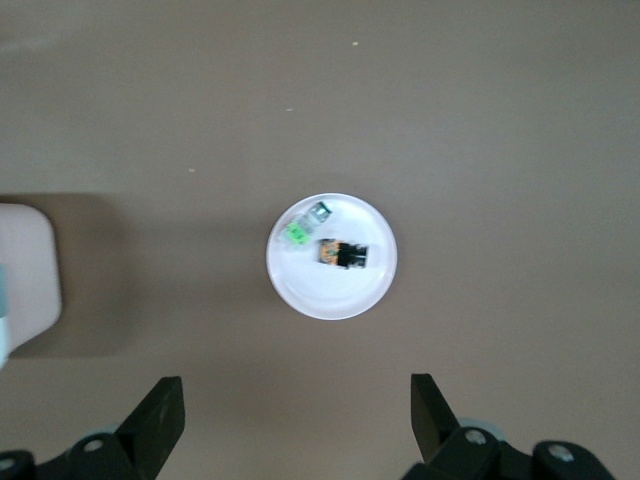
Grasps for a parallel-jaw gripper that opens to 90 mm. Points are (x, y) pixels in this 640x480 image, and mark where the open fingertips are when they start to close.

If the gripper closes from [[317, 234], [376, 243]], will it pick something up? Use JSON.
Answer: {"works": false, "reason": "slips"}

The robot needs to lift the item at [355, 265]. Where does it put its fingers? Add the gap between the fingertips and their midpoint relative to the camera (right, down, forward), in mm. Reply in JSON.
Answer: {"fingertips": [[340, 271], [347, 233]], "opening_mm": 56, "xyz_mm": [32, 16, 563]}

